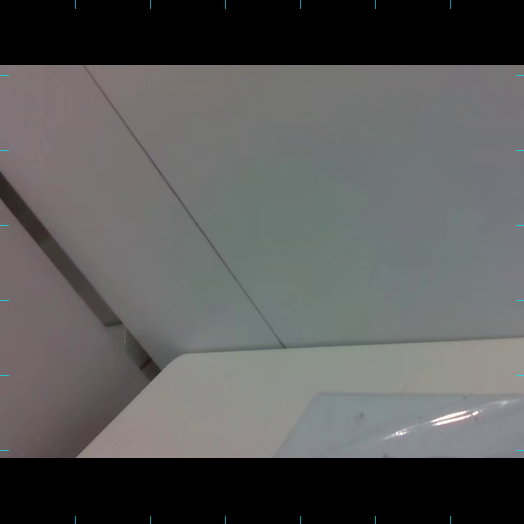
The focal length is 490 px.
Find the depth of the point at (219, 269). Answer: 606 mm
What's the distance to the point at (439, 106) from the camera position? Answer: 319 mm
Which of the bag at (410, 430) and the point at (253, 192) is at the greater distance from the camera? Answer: the point at (253, 192)
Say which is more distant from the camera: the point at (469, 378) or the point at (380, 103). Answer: the point at (469, 378)
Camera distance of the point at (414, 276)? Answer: 421 mm
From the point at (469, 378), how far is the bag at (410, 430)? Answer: 63 mm
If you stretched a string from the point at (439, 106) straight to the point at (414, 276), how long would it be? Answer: 151 mm
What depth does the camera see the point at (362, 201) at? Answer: 402 mm
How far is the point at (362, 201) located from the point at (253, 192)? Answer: 120 mm
